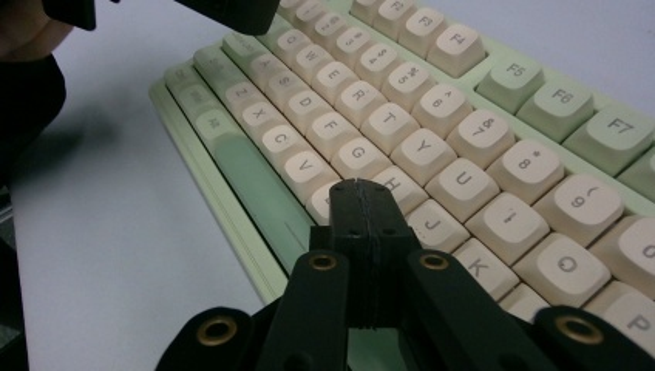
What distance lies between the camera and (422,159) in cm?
12.0

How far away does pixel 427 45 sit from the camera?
14.7 cm

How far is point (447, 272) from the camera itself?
64 mm

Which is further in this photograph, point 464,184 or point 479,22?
point 479,22

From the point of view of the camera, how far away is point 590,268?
0.091 meters

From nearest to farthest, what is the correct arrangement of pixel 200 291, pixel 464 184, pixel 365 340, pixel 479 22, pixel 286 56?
1. pixel 365 340
2. pixel 464 184
3. pixel 200 291
4. pixel 286 56
5. pixel 479 22

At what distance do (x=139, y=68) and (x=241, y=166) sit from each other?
0.529ft

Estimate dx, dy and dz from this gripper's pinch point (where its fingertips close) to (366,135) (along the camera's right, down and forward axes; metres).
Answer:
(0.007, -0.027, 0.024)

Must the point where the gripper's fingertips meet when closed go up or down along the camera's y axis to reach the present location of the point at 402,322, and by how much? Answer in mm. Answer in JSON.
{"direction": "down", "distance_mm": 23}

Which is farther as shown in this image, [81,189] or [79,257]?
[81,189]

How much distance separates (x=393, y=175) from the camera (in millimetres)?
119

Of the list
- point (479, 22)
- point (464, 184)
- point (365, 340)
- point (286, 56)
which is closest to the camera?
point (365, 340)

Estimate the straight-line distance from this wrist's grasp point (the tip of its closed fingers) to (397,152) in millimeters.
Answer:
29

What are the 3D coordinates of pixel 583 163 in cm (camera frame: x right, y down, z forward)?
(8.4, -0.7, 10.9)

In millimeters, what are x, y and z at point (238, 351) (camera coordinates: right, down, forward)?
(-13, 25, 50)

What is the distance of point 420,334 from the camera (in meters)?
0.063

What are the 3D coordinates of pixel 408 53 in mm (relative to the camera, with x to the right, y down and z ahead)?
(38, -61, 154)

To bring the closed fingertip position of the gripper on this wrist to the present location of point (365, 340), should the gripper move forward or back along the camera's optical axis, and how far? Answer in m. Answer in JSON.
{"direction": "back", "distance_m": 0.031}

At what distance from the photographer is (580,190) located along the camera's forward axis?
0.327ft

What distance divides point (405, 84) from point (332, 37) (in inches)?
2.00

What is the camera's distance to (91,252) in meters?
0.161

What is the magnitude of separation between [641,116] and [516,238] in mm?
56

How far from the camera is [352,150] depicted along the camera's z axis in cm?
12.8

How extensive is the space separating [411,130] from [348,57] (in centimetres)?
5.2

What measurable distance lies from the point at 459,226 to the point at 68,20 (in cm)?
16.9

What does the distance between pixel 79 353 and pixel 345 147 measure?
136 mm

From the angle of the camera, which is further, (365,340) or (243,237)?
(243,237)
